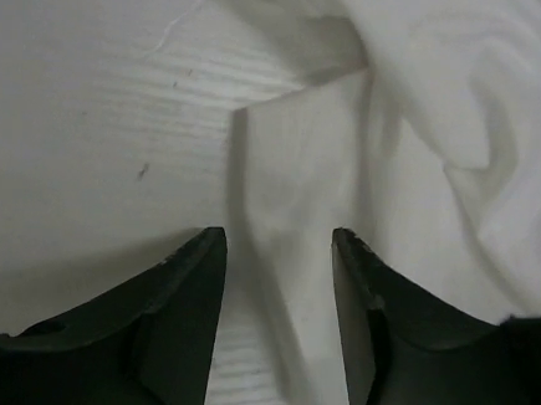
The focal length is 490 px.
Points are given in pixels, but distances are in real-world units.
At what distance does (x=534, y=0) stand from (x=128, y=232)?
18.7 centimetres

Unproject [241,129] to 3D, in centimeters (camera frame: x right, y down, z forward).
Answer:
(-0.9, -2.4, 15.8)

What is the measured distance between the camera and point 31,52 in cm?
13.3

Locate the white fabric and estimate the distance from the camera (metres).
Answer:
[301, 193], 0.168 metres

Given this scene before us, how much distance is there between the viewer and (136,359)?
6.5 centimetres

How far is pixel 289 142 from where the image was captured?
0.17m

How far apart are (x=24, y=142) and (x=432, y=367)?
0.414 feet

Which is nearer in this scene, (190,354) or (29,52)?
(190,354)

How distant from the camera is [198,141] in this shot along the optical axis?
6.02 inches

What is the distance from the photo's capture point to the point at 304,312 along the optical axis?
0.17 metres

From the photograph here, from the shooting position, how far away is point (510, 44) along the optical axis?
187 mm

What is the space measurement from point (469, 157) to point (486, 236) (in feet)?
0.11

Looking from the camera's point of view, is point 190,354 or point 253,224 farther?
point 253,224

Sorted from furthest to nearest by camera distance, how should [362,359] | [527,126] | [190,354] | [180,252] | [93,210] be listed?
[527,126]
[93,210]
[180,252]
[190,354]
[362,359]

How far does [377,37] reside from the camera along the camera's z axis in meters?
0.15

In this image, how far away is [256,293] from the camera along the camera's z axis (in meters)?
0.17

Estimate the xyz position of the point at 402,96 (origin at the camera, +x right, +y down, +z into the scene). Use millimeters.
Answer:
(45, -37, 163)

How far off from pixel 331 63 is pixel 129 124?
0.236 ft
